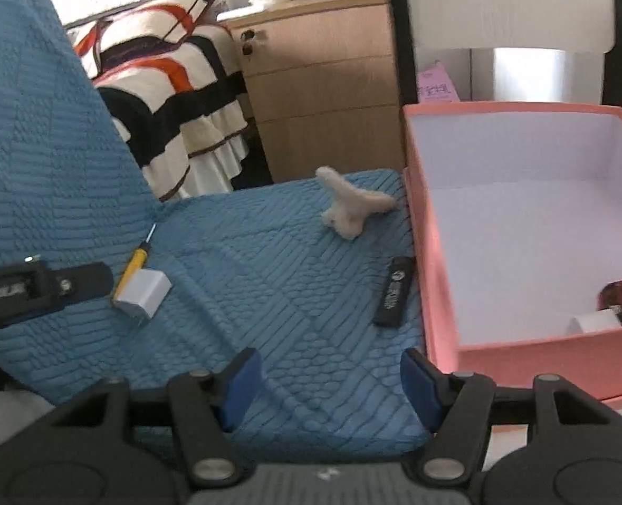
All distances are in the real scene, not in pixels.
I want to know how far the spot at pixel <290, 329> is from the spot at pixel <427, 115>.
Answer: approximately 28.6 cm
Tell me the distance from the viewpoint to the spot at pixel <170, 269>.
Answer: approximately 47.7 cm
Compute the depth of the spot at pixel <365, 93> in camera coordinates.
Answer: approximately 100.3 cm
